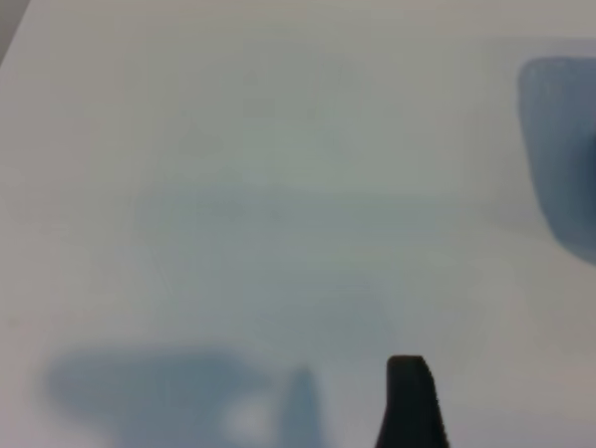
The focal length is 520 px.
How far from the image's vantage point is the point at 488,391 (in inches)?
11.37

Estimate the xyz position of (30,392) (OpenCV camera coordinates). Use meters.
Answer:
(-0.145, 0.091, 0.289)

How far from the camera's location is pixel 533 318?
31.0 centimetres

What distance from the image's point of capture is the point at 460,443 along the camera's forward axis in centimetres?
27.5

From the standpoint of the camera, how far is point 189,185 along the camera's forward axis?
36.0 centimetres

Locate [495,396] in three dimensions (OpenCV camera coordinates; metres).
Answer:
(0.109, 0.095, 0.287)

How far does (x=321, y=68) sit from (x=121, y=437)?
29.6cm

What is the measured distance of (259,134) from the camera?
0.383m

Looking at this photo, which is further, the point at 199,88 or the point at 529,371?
the point at 199,88

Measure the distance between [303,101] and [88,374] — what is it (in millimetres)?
238

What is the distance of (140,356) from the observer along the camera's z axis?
30.0cm

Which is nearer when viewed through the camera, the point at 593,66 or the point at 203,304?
the point at 203,304

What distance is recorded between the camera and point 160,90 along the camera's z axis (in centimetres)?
40.4

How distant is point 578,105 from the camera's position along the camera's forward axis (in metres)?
0.398

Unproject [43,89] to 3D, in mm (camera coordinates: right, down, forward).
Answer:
(-194, -102, 403)

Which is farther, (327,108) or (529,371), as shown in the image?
(327,108)

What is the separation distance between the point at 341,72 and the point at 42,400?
30.4cm

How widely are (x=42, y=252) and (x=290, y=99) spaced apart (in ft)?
0.666

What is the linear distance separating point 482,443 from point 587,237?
156 mm

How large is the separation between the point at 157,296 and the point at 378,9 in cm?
31.1

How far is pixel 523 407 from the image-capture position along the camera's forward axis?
28.4cm
